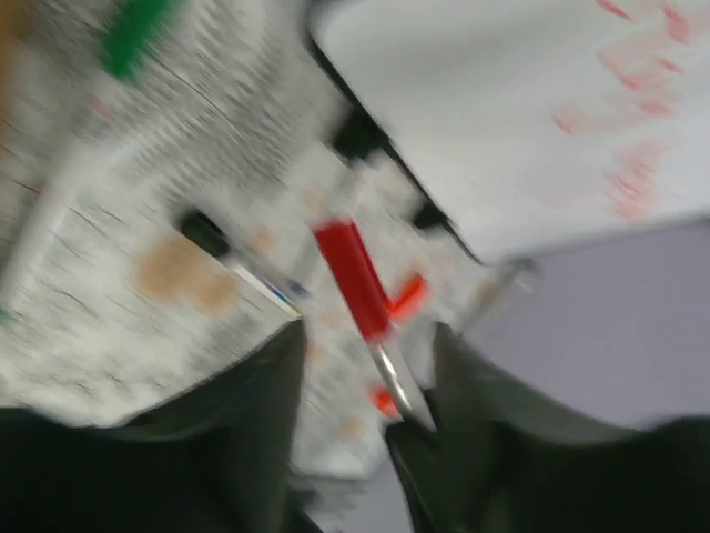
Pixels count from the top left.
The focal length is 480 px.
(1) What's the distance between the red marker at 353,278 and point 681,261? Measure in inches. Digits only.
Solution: 33.7
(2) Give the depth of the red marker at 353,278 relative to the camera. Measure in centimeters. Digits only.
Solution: 14.5
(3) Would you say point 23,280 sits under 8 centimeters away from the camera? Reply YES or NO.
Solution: NO
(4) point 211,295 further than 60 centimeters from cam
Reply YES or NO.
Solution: NO
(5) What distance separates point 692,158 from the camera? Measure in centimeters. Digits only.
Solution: 34.5
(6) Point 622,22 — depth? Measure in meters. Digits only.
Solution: 0.209
